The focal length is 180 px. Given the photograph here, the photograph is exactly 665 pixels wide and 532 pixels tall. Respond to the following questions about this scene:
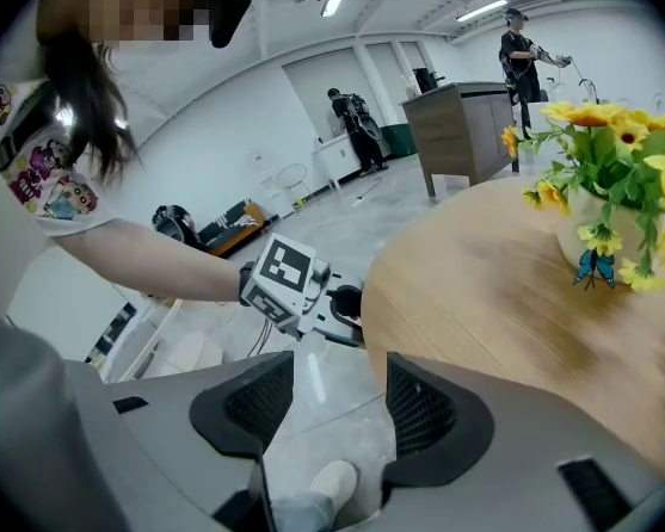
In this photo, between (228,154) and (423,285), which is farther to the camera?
(228,154)

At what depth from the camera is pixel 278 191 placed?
9.710 feet

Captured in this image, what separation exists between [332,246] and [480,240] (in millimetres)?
1245

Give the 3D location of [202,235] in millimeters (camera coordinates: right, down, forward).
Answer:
(-2520, -590, 3051)

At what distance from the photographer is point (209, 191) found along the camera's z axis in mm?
2848

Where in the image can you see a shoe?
(333,483)

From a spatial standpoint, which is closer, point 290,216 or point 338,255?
point 338,255

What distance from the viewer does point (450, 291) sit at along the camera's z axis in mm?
172

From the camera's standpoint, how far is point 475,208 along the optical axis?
248 millimetres

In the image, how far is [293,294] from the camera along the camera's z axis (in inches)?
7.36

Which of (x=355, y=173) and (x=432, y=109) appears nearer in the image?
(x=432, y=109)

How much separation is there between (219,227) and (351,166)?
2.696 meters

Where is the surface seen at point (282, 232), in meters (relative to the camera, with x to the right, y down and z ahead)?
(-0.701, -0.476, 2.452)

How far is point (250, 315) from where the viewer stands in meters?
1.170

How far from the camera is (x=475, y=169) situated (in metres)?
0.833

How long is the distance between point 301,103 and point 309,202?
1.875m

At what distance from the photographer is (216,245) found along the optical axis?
266.5 cm

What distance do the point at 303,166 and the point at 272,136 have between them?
81.0cm
